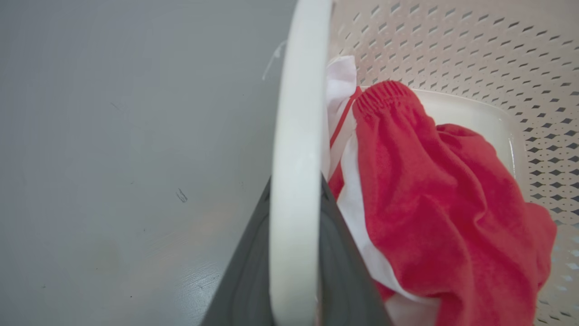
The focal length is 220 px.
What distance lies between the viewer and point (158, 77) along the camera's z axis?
0.852 feet

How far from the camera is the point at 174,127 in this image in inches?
9.76

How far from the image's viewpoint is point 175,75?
0.260m

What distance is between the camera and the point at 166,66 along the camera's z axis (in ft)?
0.860
